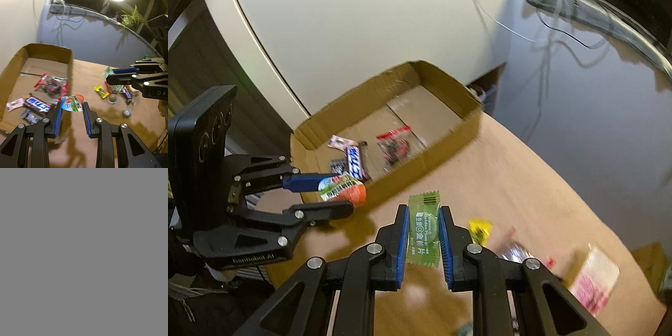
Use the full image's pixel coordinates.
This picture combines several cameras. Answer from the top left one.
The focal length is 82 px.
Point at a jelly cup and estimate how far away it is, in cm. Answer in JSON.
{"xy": [72, 103], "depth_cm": 11.3}
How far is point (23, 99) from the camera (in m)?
0.185
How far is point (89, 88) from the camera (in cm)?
25.5
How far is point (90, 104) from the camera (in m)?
0.225
